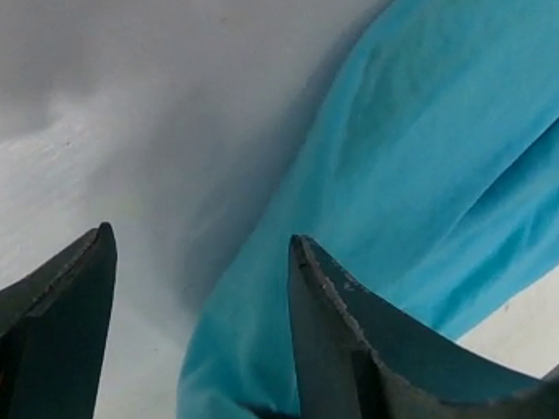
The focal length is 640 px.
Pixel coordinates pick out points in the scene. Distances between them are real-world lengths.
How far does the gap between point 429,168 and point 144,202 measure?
0.116 meters

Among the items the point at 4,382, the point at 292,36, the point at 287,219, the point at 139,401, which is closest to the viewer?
the point at 4,382

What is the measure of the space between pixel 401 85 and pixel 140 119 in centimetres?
9.5

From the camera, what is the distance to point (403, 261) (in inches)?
10.83

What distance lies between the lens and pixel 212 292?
22.9cm

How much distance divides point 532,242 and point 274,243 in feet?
0.499

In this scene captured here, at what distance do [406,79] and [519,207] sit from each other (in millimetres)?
103

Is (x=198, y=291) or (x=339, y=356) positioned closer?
(x=339, y=356)

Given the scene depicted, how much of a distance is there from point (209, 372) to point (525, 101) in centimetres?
16.4

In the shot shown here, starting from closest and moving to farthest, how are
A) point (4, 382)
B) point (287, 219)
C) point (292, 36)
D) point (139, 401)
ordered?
1. point (4, 382)
2. point (292, 36)
3. point (287, 219)
4. point (139, 401)

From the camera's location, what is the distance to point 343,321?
0.094 m

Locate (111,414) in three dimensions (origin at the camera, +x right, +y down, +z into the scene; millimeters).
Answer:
(-65, 79, 247)

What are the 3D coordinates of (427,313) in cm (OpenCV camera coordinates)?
(7.0, 4.9, 31.3)

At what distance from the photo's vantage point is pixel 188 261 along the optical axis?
0.225 m

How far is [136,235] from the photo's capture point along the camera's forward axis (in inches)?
8.12

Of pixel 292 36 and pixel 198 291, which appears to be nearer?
pixel 292 36

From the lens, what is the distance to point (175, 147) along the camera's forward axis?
19.6 cm

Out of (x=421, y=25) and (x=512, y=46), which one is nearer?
(x=421, y=25)

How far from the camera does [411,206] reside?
0.855ft

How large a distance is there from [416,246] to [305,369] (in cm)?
16.1

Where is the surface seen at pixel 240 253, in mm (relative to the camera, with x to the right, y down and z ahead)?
(-14, 15, 229)

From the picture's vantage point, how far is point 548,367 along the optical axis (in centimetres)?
44.4

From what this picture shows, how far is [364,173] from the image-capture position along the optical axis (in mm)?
239
